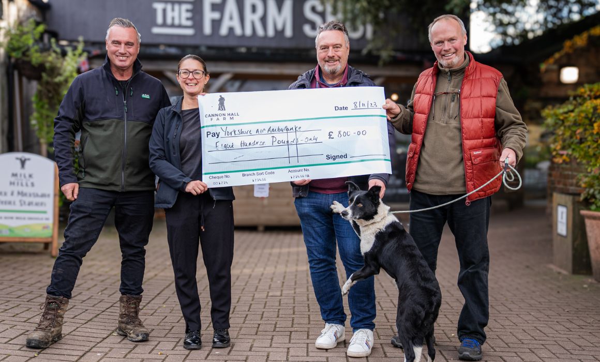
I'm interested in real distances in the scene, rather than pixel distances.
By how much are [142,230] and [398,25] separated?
818cm

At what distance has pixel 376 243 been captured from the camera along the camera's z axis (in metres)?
3.61

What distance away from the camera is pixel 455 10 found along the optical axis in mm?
9094

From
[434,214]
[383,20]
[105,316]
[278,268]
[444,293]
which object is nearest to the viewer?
[434,214]

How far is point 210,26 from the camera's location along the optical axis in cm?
1112

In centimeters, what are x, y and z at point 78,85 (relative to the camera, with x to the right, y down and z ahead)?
(-158, -68, 401)

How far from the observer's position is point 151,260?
7.55m

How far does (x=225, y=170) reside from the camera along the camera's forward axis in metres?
3.93

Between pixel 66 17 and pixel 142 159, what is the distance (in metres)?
8.09

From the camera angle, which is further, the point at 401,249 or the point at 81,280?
the point at 81,280

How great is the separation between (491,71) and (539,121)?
1356 centimetres

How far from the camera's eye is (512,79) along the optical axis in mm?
13945

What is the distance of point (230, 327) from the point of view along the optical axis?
4.51 metres

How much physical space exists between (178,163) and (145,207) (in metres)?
0.51

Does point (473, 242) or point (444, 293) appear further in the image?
point (444, 293)

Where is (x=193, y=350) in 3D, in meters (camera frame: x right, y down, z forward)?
(-0.74, 1.18, 3.92)

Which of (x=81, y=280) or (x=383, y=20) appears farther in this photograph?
(x=383, y=20)

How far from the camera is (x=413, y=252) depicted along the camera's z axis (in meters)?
3.54

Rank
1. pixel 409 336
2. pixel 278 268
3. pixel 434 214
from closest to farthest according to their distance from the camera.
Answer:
pixel 409 336 → pixel 434 214 → pixel 278 268

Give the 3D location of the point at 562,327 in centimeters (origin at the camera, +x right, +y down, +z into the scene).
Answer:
(215, 120, 463)

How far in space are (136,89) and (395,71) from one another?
7930mm

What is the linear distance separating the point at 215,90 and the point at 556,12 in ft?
31.7

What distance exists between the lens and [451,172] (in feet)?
12.6
